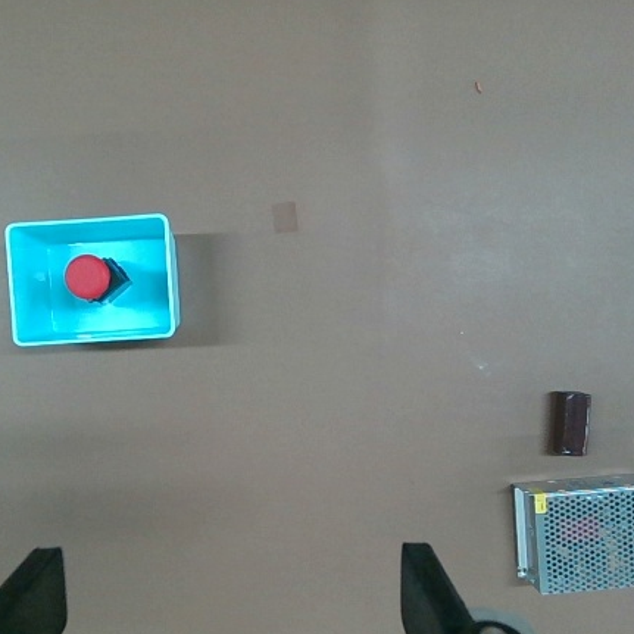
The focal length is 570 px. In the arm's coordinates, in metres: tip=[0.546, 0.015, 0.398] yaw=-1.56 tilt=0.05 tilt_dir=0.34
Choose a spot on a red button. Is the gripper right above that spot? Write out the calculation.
Red button: pixel (86, 274)
Where the gripper would land: (269, 387)
Offset right in the image ≈ -0.152 m
Offset up in the image ≈ 0.110 m
Image right, in the arm's axes = (cos(yaw), sin(yaw)) = (cos(-1.56), sin(-1.56)) = (0.011, -1.000)
Image up, in the arm's axes = (-sin(yaw), cos(yaw)) = (1.000, 0.011)
Move = offset right × image right + offset up × image up = -0.152 × (0.011, -1.000) + 0.110 × (1.000, 0.011) = (0.108, 0.153) m
New position = tip + move = (0.546, 0.015) + (0.108, 0.153) = (0.654, 0.168) m
Length of the move = √(0.108² + 0.153²) = 0.187 m
Lined up (within 0.02 m)? 0.187 ≥ 0.02, so no
